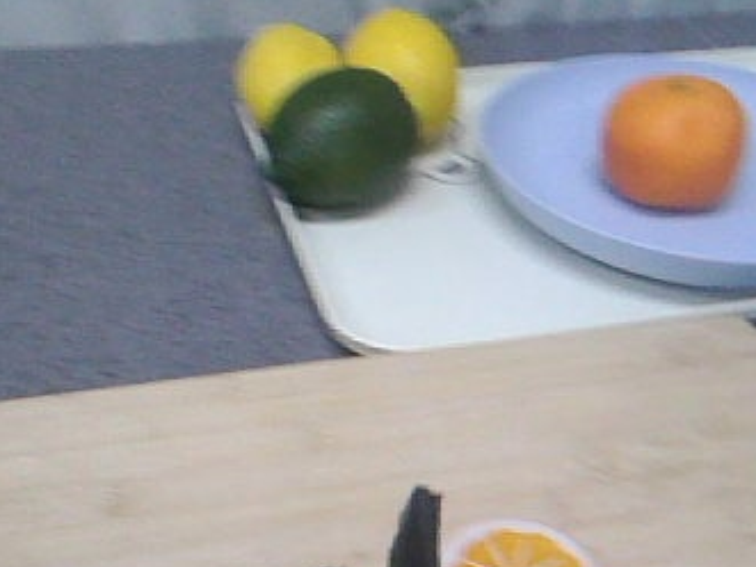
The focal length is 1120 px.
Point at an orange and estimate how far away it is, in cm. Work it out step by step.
Position in the image: (674, 140)
Edge pixels: (604, 141), (745, 141)
Size in the image = 745 − 604 = 141 px
True size ≈ 6.9 cm
Depth = focal length × true size / size in the image = 1120 × 6.9 / 141 = 54.8 cm
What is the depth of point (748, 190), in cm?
61.8
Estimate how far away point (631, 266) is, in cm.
52.8
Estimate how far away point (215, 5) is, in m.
0.730
